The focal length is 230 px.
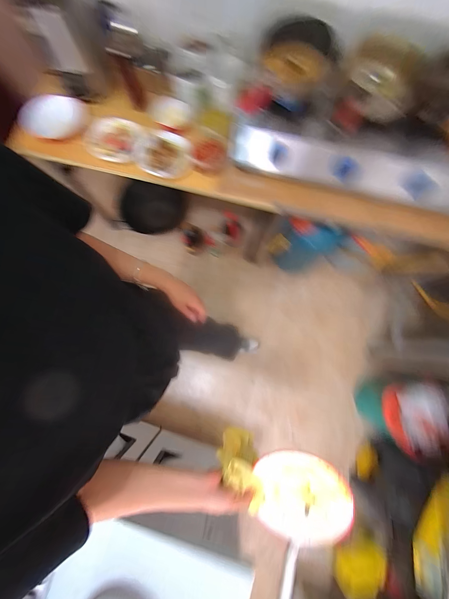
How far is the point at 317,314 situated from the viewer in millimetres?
1398

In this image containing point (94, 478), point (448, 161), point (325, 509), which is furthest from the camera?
point (448, 161)

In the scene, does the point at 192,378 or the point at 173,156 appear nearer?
the point at 173,156

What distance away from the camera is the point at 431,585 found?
28.04 inches

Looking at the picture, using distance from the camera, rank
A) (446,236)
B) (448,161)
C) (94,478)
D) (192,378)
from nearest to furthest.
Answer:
(94,478) → (448,161) → (446,236) → (192,378)

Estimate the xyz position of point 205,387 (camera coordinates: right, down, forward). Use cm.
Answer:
(-11.8, 53.5, 137.7)

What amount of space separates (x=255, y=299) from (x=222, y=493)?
3.691ft

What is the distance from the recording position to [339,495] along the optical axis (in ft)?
1.401

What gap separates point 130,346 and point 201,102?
33.27 inches

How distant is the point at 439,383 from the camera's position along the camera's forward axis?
89.2cm

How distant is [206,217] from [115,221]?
57.2 cm

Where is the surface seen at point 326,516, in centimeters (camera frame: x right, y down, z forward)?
(19.8, 42.0, 43.7)

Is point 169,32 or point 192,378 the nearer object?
point 169,32

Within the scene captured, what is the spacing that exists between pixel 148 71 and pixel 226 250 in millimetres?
869

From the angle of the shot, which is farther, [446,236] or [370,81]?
[446,236]

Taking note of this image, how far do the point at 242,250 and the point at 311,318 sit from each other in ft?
1.978

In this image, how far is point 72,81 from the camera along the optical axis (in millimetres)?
770

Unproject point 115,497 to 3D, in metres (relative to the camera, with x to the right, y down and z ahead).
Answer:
(-0.170, 0.310, 0.353)

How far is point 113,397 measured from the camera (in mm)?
374

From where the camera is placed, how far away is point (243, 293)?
148.0 cm

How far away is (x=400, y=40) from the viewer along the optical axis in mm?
634

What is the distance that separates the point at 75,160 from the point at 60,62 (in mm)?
273

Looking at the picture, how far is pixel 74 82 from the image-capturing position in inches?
30.33
